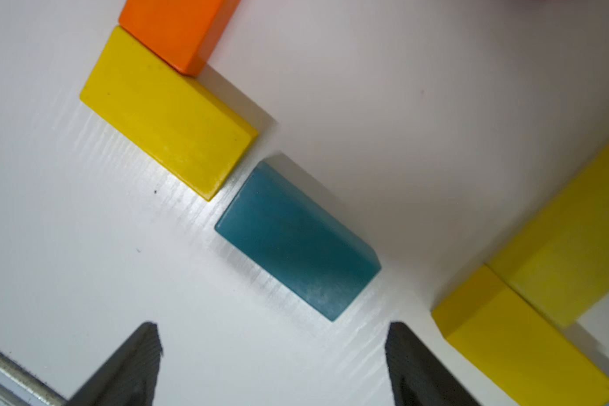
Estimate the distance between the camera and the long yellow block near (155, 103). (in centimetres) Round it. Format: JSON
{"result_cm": 11}
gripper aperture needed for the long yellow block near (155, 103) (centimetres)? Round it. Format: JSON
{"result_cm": 3}
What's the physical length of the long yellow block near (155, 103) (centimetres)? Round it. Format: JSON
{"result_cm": 6}
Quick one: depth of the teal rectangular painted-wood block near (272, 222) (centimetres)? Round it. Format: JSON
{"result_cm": 11}
